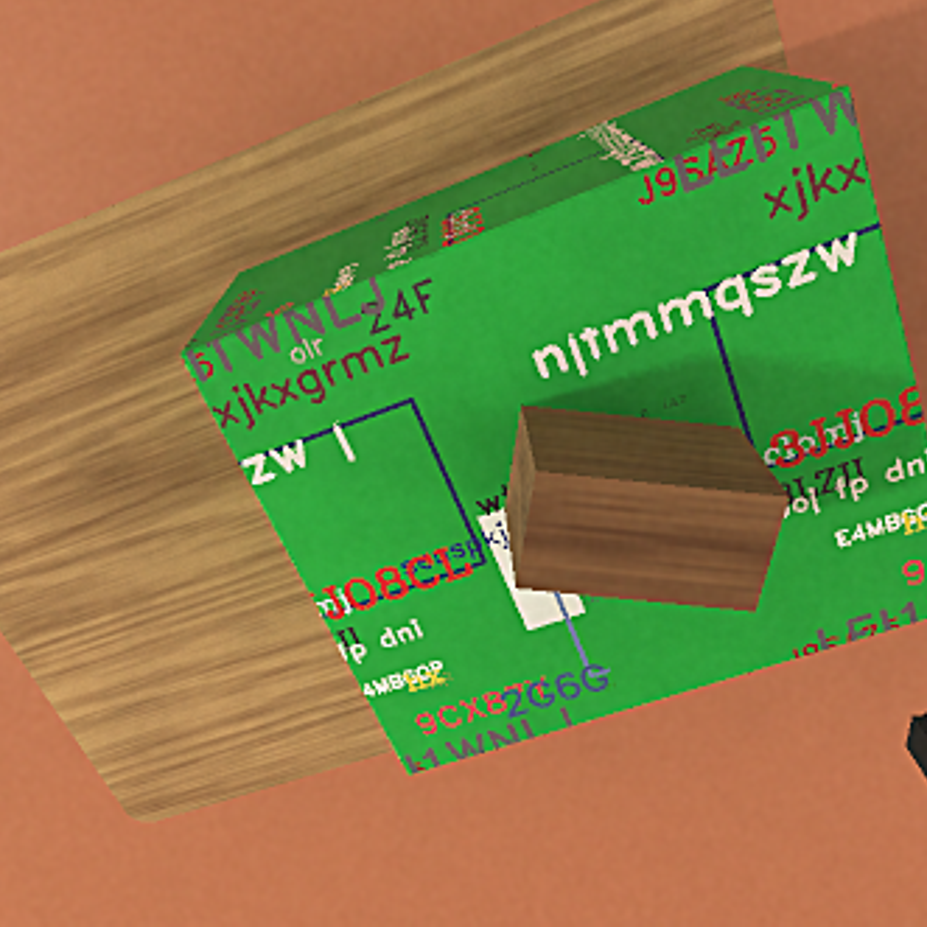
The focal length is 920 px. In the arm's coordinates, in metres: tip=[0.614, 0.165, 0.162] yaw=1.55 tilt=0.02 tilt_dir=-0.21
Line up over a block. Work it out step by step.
Block: pixel (639, 508)
Going straight down, the gripper lands at: (436, 364)
Error right in the image ≈ 0.042 m
Error up in the image ≈ -0.019 m
Image right, in the arm's axes = (cos(yaw), sin(yaw)) = (cos(1.55), sin(1.55)) = (0.021, 1.000)
Image up, in the arm's axes = (-sin(yaw), cos(yaw)) = (-1.000, 0.021)
Move = error right · image right + error up · image up = 0.042 · (0.021, 1.000) + (-0.019) · (-1.000, 0.021) = (0.020, 0.042) m
New position = tip + move = (0.614, 0.165) + (0.020, 0.042) = (0.634, 0.207) m
Length of the move = √(0.020² + 0.042²) = 0.047 m
Already lined up (within 0.02 m)? 0.047 ≥ 0.02, so no
